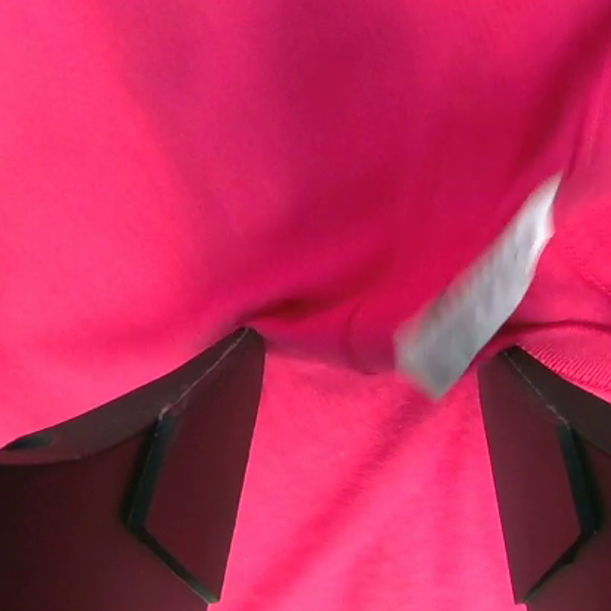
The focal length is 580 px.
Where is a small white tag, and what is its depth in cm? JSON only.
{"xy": [478, 297], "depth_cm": 13.0}
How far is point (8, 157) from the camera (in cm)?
13.8
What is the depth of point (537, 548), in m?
0.095
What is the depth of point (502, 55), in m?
0.117
